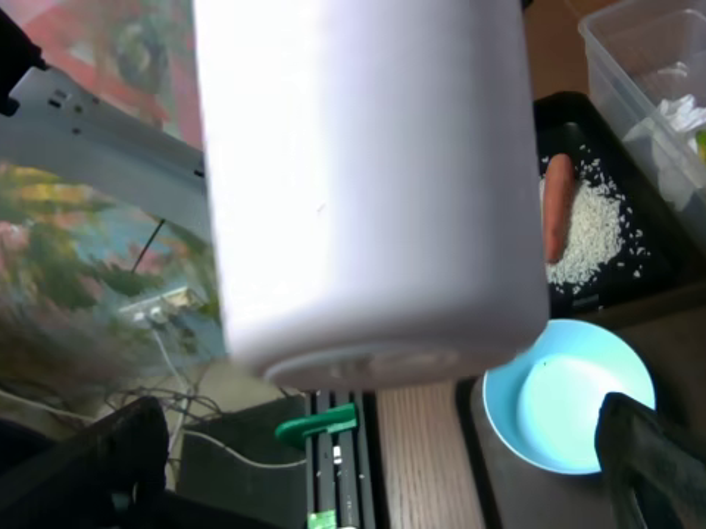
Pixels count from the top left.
Query: Depth to the carrot near (558, 206), please. (Unit: m) Round it. Format: JSON
Result: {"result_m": 0.48}
Query: Depth to the spot at pixel (619, 103), please. (Unit: m) Round it. Format: JSON
Result: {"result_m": 0.48}
Query: Depth to the spot at pixel (596, 216), please. (Unit: m) Round it. Format: JSON
Result: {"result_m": 0.48}
Query: Depth to the spot at pixel (637, 487), please. (Unit: m) Round it. Format: JSON
Result: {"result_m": 0.08}
Query: Depth to the black bin near (640, 279), please. (Unit: m) Round it. Format: JSON
Result: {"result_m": 0.42}
Query: Depth to the spot at pixel (153, 354), please. (Unit: m) Round it. Format: JSON
Result: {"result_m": 1.63}
Query: Which is farther from the spot the photo was taken from, the spot at pixel (72, 216) or the spot at pixel (674, 212)? Format: JSON
Result: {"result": "spot at pixel (72, 216)"}
Query: Camera distance of the spot at pixel (539, 62)? (Unit: m) Round it. Format: JSON
Result: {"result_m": 0.65}
